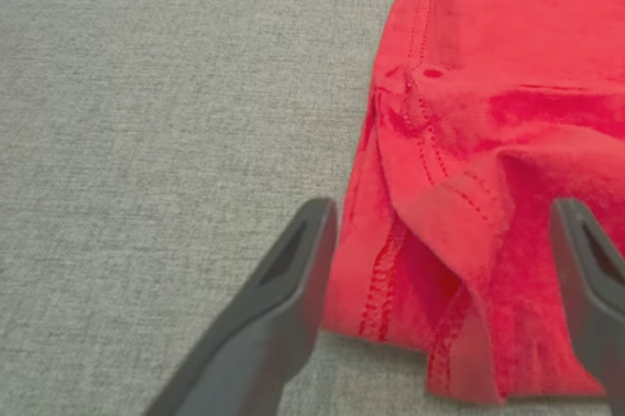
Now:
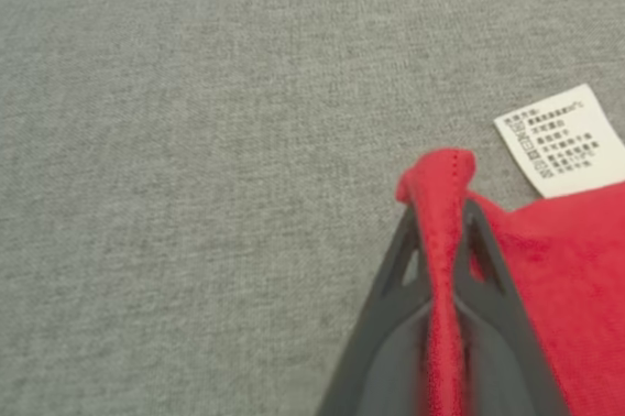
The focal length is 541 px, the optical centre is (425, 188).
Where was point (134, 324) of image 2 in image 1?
[271, 64]
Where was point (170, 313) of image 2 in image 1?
[291, 63]
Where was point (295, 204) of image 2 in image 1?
[366, 32]
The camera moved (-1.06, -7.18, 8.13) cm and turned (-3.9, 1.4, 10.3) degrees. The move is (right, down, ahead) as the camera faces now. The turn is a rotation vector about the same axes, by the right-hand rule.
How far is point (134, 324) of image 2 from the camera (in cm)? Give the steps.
In image 1: (271, 64)
Lens distortion: small
Corrected for the turn = (271, 64) rotated by (3.9, -1.4, -10.3) degrees = (230, 55)
Disparity in y = 55 - 324 = -269 px
Pixels from centre = 55 - 188 = -133 px
Depth = (focal length * move down - pixels from centre * move ahead) / disparity = (541 * (-7.18) - (-133) * 8.13) / (-269) = (-3884.38 - (-1081.29)) / (-269) = -2803.09 / (-269) = 10.4 cm
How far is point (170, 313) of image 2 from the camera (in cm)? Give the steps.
In image 1: (291, 63)
Lens distortion: small
Corrected for the turn = (291, 63) rotated by (3.9, -1.4, -10.3) degrees = (250, 51)
Disparity in y = 51 - 313 = -262 px
Pixels from centre = 51 - 188 = -137 px
Depth = (focal length * move down - pixels from centre * move ahead) / disparity = (541 * (-7.18) - (-137) * 8.13) / (-262) = (-3884.38 - (-1113.81)) / (-262) = -2770.57 / (-262) = 10.6 cm
